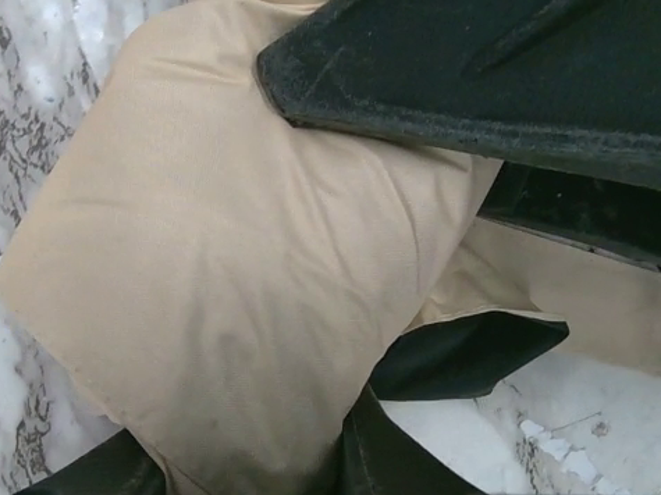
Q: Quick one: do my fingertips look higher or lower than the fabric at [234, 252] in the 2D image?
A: The fingertips are lower in the 2D image.
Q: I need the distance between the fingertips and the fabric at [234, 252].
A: It's 6.1 centimeters.
